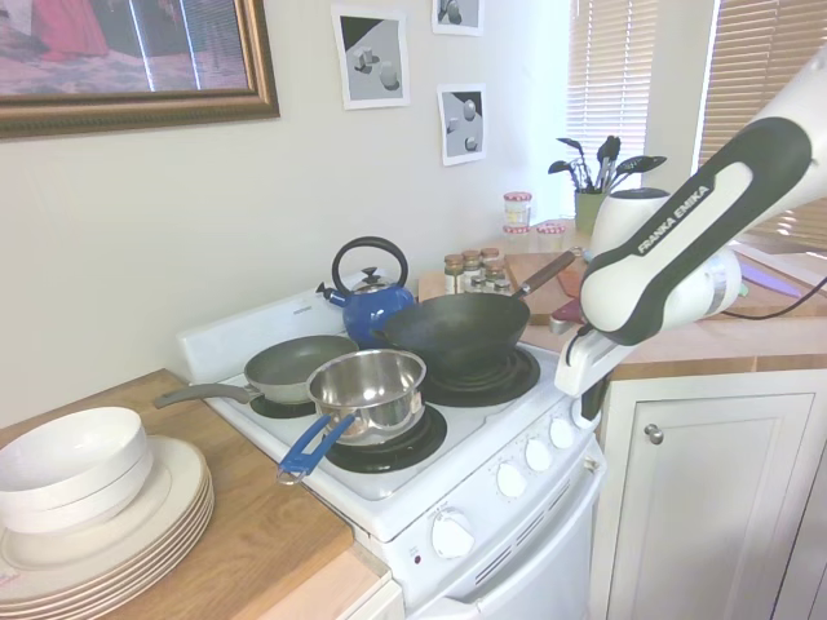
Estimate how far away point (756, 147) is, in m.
0.387
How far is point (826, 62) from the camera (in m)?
0.369
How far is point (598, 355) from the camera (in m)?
0.666
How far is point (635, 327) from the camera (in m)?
0.503
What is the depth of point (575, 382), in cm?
64.5
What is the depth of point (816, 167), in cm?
37.3
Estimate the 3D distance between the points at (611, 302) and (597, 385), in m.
0.249
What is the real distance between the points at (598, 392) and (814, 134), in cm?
43.8
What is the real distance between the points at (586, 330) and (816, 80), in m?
0.337
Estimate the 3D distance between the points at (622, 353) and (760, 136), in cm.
38.5
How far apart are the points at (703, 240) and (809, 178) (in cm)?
8.1
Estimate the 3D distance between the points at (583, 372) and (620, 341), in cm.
12.1
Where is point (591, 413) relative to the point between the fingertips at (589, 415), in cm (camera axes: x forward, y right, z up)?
-1.4, -0.3, 0.5
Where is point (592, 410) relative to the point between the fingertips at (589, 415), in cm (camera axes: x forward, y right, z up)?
-2.1, -0.3, 1.2
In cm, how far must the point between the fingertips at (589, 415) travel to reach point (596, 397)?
5.4
